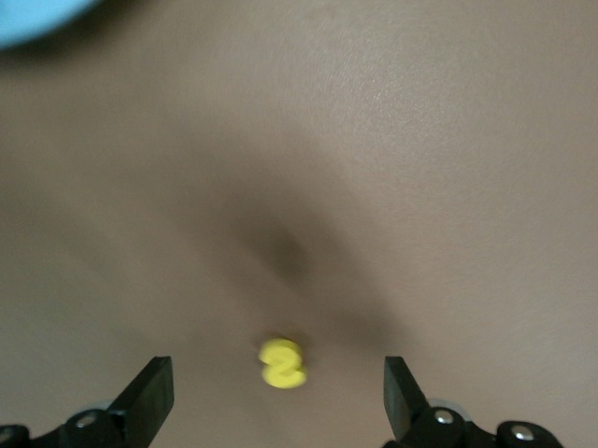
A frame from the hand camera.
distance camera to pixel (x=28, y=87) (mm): 163
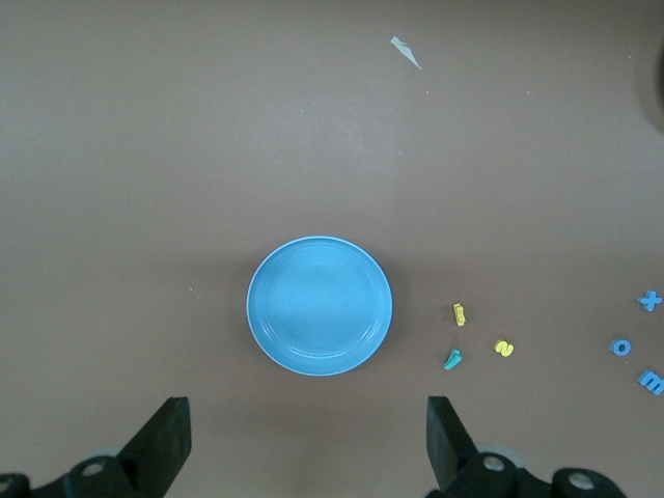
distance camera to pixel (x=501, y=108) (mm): 535
